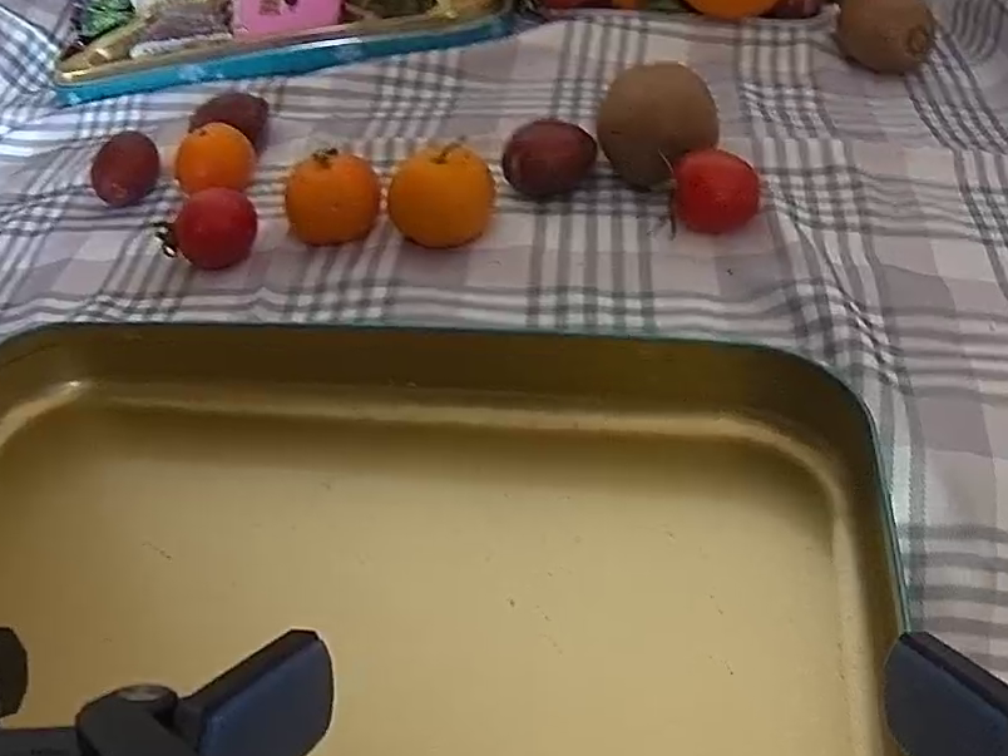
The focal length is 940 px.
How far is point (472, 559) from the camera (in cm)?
27.4
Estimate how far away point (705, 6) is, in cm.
51.4
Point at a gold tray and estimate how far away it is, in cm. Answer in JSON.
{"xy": [596, 584], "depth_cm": 26.8}
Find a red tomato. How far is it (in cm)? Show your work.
Pixel: (715, 199)
Edge pixels: (673, 191), (759, 191)
Size in pixels = 759 − 673 = 86 px
Actual size ≈ 3.5 cm
Depth = focal length × actual size ÷ size in pixels = 940 × 3.5 ÷ 86 = 38.3 cm
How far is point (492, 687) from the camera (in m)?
0.245
